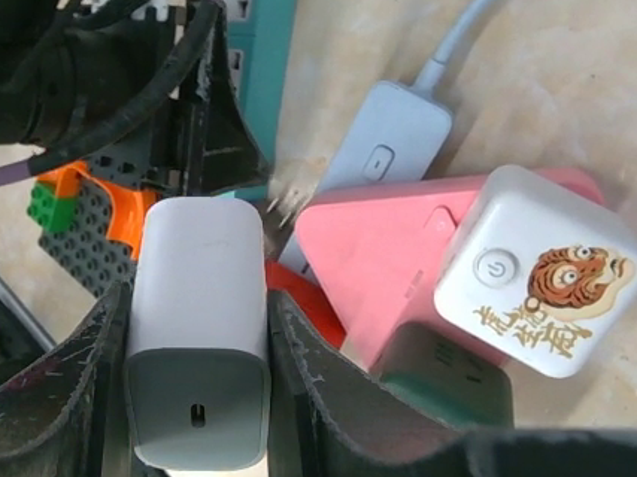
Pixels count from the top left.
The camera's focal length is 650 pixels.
camera range to the surface at <309, 312> - 34 centimetres.
the surface at <54, 142> vs the surface at <52, 394> nearer - The surface at <52, 394>.
farther one between the surface at <224, 200> and the surface at <412, 336> - The surface at <412, 336>.
the surface at <636, 40> camera distance - 30 centimetres.
